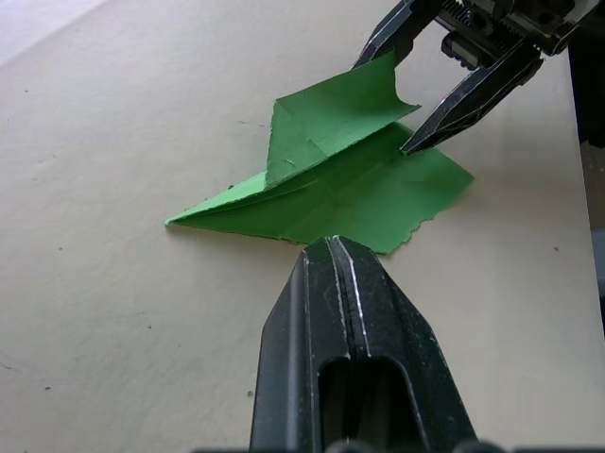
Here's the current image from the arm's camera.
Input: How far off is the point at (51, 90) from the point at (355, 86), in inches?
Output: 6.5
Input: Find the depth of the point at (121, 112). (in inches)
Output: 7.7
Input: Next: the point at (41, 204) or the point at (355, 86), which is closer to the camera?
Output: point at (41, 204)
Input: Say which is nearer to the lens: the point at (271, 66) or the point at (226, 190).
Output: point at (226, 190)
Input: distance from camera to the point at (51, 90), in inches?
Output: 7.9
